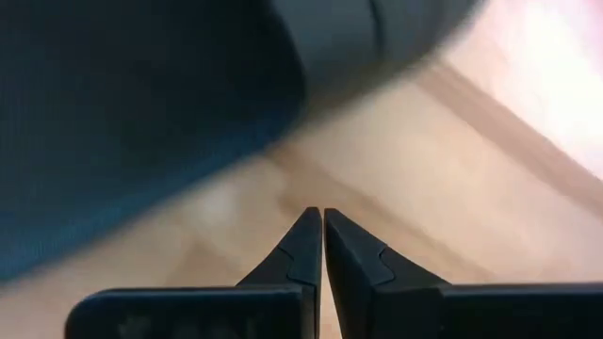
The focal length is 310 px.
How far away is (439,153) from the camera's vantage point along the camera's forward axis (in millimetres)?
145

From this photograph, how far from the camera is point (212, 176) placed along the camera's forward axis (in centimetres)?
13.1

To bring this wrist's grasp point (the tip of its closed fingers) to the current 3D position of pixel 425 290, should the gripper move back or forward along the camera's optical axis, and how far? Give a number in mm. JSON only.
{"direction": "back", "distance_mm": 65}

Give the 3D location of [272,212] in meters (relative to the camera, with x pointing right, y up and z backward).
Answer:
(-0.012, -0.018, -0.134)

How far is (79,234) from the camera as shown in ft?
0.41

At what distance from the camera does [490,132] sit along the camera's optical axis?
0.15 m

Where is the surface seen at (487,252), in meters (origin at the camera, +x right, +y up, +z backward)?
(0.090, -0.040, -0.147)

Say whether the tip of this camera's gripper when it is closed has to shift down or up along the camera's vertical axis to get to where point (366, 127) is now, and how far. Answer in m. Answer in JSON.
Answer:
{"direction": "up", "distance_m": 0.038}

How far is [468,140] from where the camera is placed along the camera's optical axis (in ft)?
0.48

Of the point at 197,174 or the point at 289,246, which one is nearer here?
the point at 289,246

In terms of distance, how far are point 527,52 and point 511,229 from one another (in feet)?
0.29

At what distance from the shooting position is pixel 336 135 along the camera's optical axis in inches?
5.47

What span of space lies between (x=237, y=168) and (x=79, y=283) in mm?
78

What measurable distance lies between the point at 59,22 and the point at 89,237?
89 mm

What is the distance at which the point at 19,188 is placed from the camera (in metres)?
0.13

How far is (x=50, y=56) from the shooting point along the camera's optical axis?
0.12 meters

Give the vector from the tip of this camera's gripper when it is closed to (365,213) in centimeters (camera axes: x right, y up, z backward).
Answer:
(1.8, -0.1, -3.1)

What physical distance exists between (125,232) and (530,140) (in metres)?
0.19

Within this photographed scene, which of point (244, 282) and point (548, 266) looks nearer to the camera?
point (244, 282)

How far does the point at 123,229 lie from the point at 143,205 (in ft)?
0.04

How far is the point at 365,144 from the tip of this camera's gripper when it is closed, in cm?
4.7

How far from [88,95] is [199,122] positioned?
47 millimetres

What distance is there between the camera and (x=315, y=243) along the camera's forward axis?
0.254 feet

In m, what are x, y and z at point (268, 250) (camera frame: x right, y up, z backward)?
(-0.014, -0.035, -0.133)
